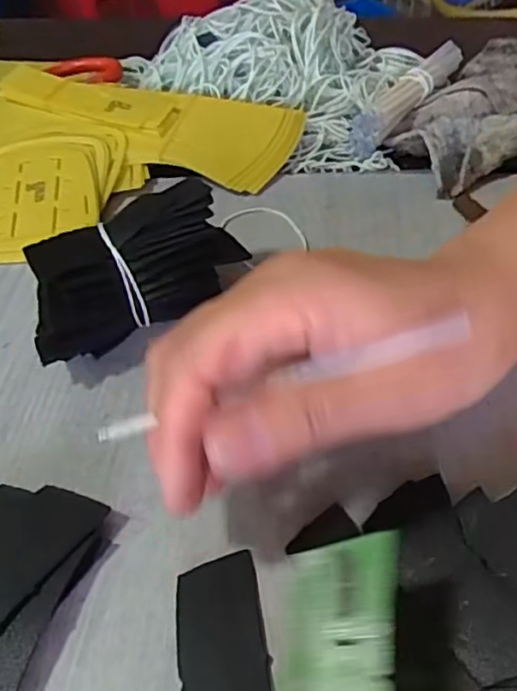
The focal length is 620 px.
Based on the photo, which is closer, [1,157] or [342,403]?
[342,403]

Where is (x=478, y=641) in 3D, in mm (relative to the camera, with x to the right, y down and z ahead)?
(66, 89, 182)

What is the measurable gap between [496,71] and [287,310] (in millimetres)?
387

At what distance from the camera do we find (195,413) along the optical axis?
0.589 ft

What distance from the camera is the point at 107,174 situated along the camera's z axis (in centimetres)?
38.6

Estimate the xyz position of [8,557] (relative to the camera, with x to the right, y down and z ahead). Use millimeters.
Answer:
(-87, 73, 210)

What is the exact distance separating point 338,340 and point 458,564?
86 millimetres

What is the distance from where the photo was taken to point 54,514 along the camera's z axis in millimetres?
223

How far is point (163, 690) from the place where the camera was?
18.5 cm

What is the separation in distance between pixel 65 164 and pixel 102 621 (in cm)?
27.9

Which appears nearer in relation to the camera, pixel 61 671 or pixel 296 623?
pixel 296 623

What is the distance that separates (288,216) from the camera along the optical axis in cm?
36.1

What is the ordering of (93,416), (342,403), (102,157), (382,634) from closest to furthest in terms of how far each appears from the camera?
(382,634) → (342,403) → (93,416) → (102,157)

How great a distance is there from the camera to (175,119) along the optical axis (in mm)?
409

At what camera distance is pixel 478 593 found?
0.630 ft

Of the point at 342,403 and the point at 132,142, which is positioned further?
the point at 132,142

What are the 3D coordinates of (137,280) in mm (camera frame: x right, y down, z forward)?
(-54, -29, 278)

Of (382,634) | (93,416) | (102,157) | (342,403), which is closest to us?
(382,634)

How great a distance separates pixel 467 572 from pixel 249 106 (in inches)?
12.83

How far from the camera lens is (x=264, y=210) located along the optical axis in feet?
1.203

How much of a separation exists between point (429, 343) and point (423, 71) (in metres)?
0.318

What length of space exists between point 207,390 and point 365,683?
8.8cm

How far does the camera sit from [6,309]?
0.324 metres
